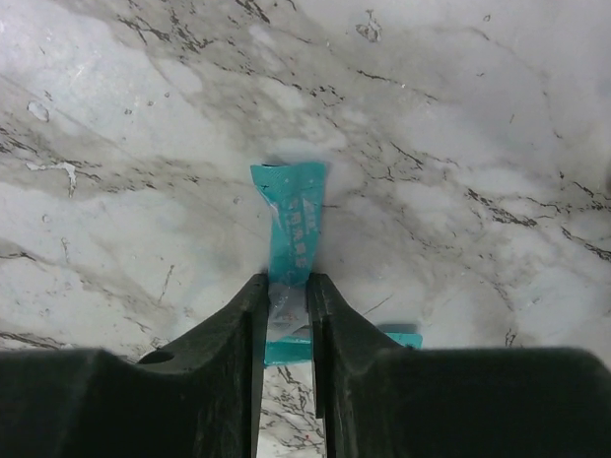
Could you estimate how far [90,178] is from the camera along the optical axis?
13.0 centimetres

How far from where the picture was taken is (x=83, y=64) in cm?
11.1

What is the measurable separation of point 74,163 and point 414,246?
0.121 meters

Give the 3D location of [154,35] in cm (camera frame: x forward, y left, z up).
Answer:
(10.7, 4.2, 5.4)

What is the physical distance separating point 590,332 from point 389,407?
0.181 meters

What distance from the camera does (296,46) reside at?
10.9 cm

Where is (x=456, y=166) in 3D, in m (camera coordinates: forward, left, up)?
(0.127, -0.050, 0.020)

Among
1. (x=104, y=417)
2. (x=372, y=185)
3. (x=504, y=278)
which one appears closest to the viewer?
(x=104, y=417)

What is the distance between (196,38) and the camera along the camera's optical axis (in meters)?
0.108

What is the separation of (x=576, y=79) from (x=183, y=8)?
11.4 centimetres

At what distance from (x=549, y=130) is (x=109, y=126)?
138mm

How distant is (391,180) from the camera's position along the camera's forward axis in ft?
0.425

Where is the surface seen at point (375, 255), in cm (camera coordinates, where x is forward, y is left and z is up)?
(14.6, -2.6, -1.0)

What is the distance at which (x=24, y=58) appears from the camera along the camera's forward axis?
0.363 ft

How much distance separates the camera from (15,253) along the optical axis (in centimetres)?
14.6

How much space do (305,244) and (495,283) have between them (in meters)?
0.078

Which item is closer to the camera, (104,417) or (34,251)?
(104,417)

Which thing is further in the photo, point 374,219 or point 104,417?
point 374,219

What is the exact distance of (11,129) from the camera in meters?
0.121

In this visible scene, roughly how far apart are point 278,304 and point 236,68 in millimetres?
85

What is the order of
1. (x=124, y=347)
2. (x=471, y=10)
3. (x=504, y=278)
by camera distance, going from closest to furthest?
(x=471, y=10)
(x=504, y=278)
(x=124, y=347)

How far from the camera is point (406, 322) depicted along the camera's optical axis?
6.42 inches

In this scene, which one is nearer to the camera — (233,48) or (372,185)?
(233,48)
